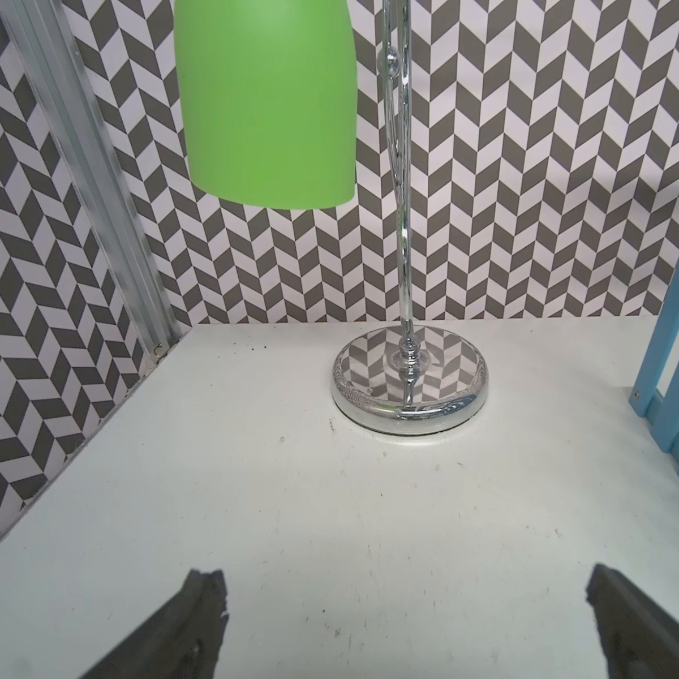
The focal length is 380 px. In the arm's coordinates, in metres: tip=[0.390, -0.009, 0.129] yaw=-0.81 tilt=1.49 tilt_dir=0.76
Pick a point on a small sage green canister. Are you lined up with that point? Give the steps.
Small sage green canister: pixel (262, 55)
Going straight down, the gripper lands: below the picture
Offset right in the picture ≈ -0.046 m
Offset up in the picture ≈ 0.127 m
Picture right, in the arm's axes = (cos(yaw), sin(yaw)) = (cos(-0.81), sin(-0.81)) = (0.689, -0.724)
Picture up, in the arm's axes = (-sin(yaw), cos(yaw)) = (0.724, 0.689)
Move = offset right × picture right + offset up × picture up = -0.046 × (0.689, -0.724) + 0.127 × (0.724, 0.689) = (0.060, 0.121) m
Target = tip + move = (0.390, -0.009) + (0.060, 0.121) = (0.450, 0.112) m
Distance to move = √(0.060² + 0.121²) = 0.135 m
Lined up (within 0.02 m)? 0.135 ≥ 0.02, so no
